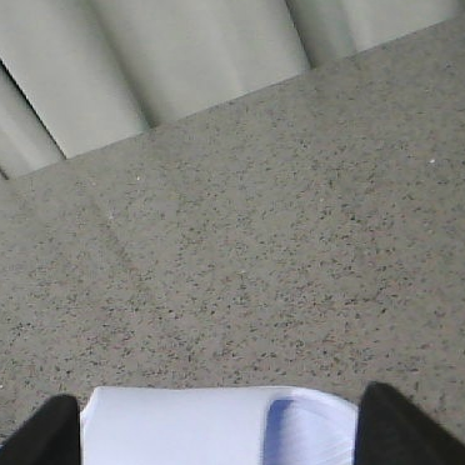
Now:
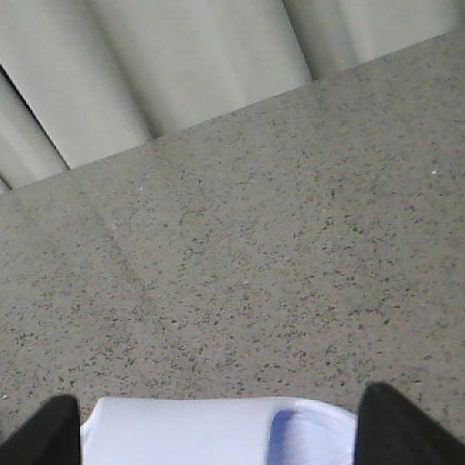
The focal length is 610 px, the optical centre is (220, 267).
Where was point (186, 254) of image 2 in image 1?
[183, 244]
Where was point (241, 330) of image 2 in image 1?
[238, 320]
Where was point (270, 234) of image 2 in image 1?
[268, 223]
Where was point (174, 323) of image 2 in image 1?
[171, 312]
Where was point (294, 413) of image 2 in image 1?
[291, 401]
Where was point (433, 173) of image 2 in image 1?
[431, 161]
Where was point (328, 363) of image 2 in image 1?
[324, 352]
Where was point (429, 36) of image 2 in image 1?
[428, 24]
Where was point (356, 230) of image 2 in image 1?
[354, 219]
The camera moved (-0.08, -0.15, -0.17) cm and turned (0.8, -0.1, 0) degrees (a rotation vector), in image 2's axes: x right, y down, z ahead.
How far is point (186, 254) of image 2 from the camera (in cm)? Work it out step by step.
In image 1: (183, 244)
Lens distortion: small
With the camera's turn undone = (183, 244) rotated by (-0.8, 0.1, 0) degrees = (184, 253)
Parallax in x = 184 - 186 = -2 px, too small to triangulate
Estimated depth: about 44.2 cm
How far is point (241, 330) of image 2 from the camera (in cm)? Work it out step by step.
In image 1: (238, 320)
Lens distortion: small
With the camera's turn undone = (238, 320) rotated by (-0.8, 0.1, 0) degrees = (239, 329)
Parallax in x = 239 - 241 = -2 px, too small to triangulate
Estimated depth: about 36.1 cm
